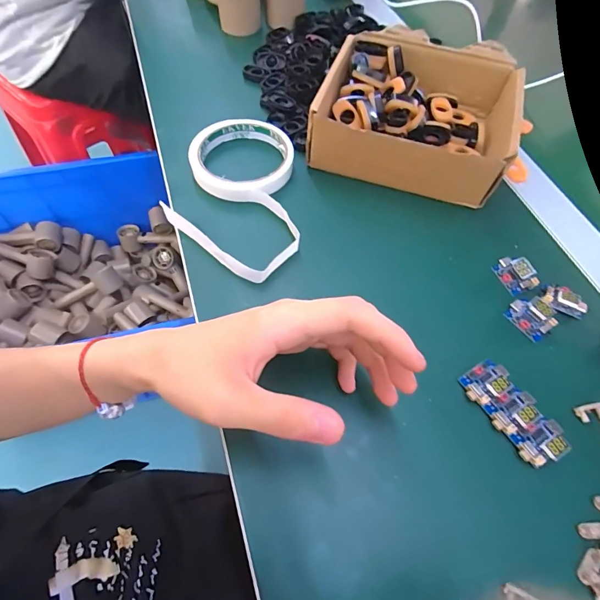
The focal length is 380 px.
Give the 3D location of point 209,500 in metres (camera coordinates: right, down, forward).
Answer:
(-0.082, 0.182, 0.349)

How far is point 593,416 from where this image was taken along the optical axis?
0.248 metres

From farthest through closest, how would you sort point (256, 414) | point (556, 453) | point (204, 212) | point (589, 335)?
point (204, 212) > point (589, 335) > point (556, 453) > point (256, 414)

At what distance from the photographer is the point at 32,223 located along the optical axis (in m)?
0.932

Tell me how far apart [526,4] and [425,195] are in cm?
150.1

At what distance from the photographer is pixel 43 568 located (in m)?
0.282

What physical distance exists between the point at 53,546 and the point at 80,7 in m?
0.909

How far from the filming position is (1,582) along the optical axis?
270 mm

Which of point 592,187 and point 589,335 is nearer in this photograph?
point 589,335

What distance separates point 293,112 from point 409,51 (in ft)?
0.412

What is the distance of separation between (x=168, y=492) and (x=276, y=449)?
0.180 metres

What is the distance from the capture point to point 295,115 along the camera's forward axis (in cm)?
38.7

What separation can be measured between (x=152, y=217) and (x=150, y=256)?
0.103 metres

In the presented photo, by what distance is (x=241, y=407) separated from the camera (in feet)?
0.611

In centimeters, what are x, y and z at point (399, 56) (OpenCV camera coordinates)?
(9.7, -23.8, 37.6)

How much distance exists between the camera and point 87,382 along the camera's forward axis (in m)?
0.232

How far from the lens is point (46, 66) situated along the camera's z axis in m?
0.742

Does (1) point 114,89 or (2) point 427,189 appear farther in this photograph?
(1) point 114,89

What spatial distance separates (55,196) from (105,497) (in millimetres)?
810

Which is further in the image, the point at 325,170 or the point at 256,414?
the point at 325,170

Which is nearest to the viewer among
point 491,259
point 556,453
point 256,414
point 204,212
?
point 256,414

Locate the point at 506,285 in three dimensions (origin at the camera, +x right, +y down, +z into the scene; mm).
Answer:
(160, -11, 298)

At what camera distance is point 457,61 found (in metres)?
0.370
